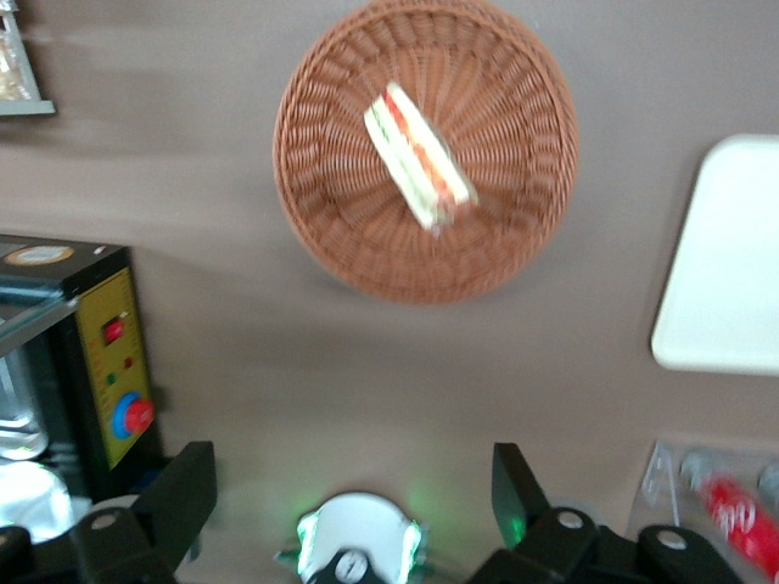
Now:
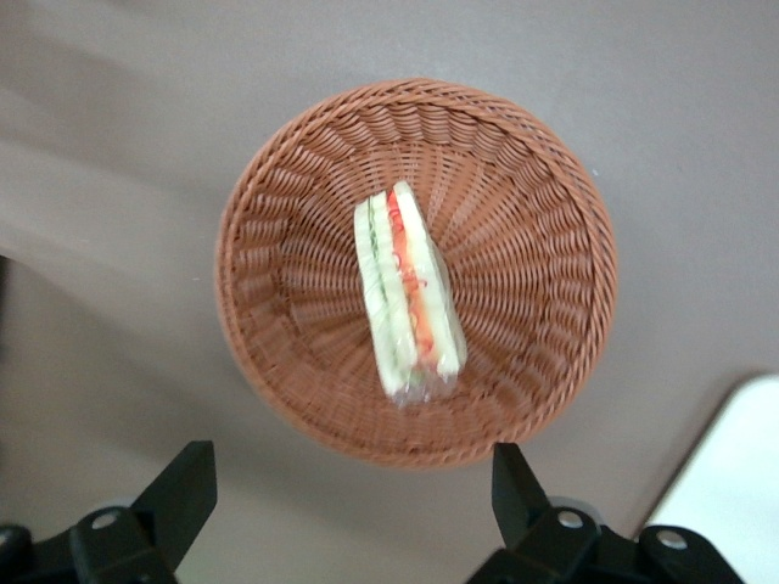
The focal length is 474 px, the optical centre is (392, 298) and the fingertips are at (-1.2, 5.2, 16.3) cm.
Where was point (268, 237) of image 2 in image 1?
[308, 162]
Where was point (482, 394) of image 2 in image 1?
[502, 230]
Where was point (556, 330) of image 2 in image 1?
[541, 159]
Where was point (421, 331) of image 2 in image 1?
[435, 178]
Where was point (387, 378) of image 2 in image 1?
[423, 218]
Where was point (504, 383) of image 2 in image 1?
[516, 215]
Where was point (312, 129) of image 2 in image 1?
[315, 65]
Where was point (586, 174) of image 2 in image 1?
[523, 25]
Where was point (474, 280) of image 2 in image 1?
[468, 142]
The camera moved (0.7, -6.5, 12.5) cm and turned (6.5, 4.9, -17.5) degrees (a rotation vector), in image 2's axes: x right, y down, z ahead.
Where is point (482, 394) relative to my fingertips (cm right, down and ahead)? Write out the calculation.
Match in image 1: (502, 230)
Lens distortion: small
With the camera's turn undone = (502, 230) rotated by (-6.5, -4.9, 17.5) degrees = (467, 313)
Parallax in y = 313 − 394 = -81 px
Pixels from centre = 313 − 298 = 15 px
Depth = (focal length × move down − pixels from centre × move ahead) / parallax = (474 × (-6.5) − 15 × 12.5) / (-81) = (-3081 − 187.5) / (-81) = -3268.5 / (-81) = 40.4 cm
Right of the camera = (x − centre x) × depth / focal length = (482 − 392) × 40.4 / 474 = 7.7 cm
Down from the camera = (y − centre y) × depth / focal length = (394 − 298) × 40.4 / 474 = 8.2 cm
Offset = (right, down, depth) − fingertips = (7.7, 8.2, 40.4) − (-1.2, 5.2, 16.3) = (8.9, 3.0, 24.1) cm
Between the fingers? no
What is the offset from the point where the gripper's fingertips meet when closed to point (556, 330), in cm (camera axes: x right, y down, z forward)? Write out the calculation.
Match in image 1: (541, 159)
Lens distortion: small
With the camera's turn undone = (541, 159) rotated by (-6.5, -4.9, 17.5) degrees = (521, 260)
Parallax in y = 260 − 330 = -70 px
Pixels from centre = 260 − 298 = -38 px
Depth = (focal length × move down − pixels from centre × move ahead) / parallax = (474 × (-6.5) − (-38) × 12.5) / (-70) = (-3081 − (-475)) / (-70) = -2606 / (-70) = 37.2 cm
Right of the camera = (x − centre x) × depth / focal length = (556 − 392) × 37.2 / 474 = 12.9 cm
Down from the camera = (y − centre y) × depth / focal length = (330 − 298) × 37.2 / 474 = 2.5 cm
Offset = (right, down, depth) − fingertips = (12.9, 2.5, 37.2) − (-1.2, 5.2, 16.3) = (14.1, -2.7, 20.9) cm
Between the fingers? no
